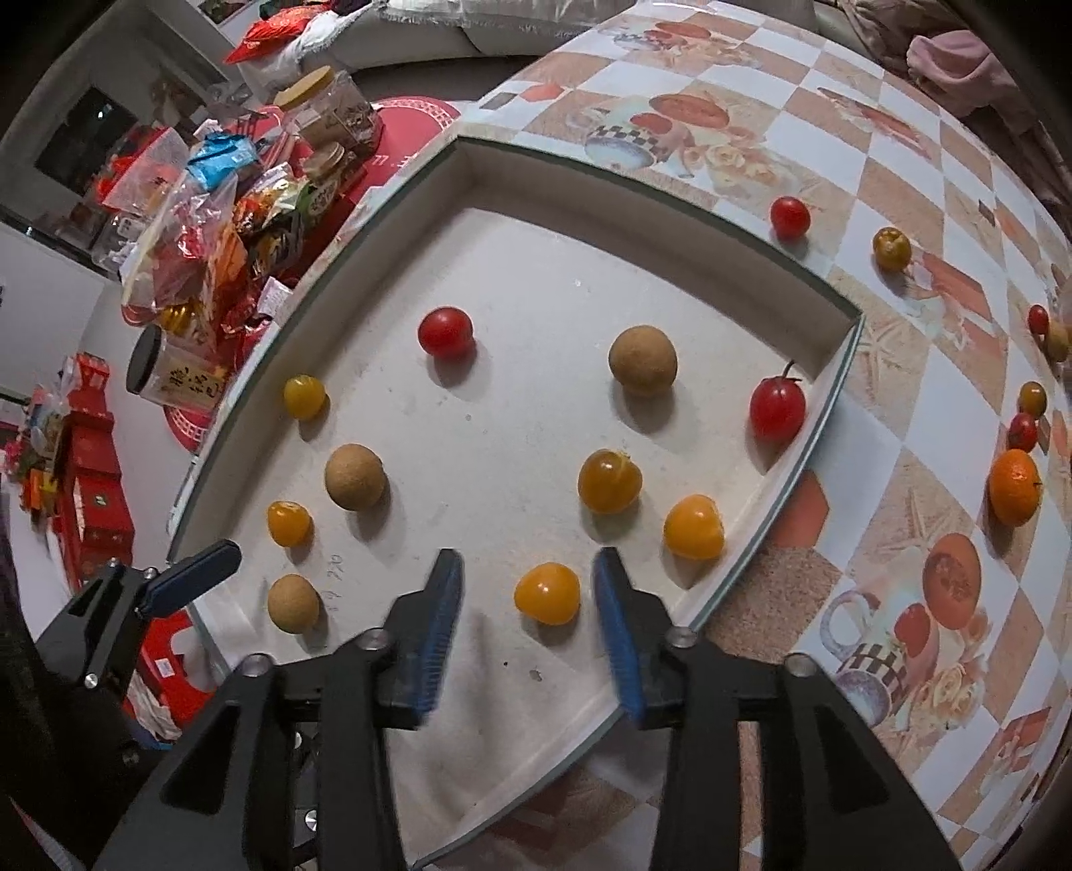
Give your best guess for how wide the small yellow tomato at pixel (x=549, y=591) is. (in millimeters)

approximately 22mm

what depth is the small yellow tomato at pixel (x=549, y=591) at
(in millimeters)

approximately 129mm

